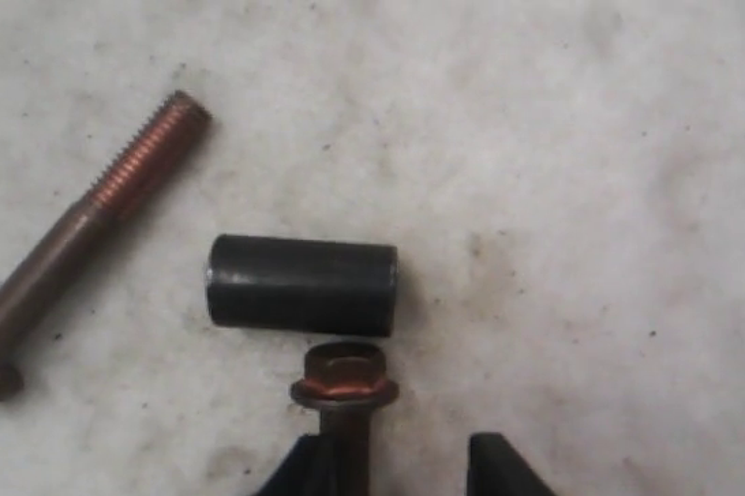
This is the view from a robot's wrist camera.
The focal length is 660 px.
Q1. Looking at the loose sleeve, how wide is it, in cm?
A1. 1.6 cm.

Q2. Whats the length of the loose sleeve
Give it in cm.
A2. 3.4 cm.

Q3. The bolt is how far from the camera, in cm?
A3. 12.4 cm.

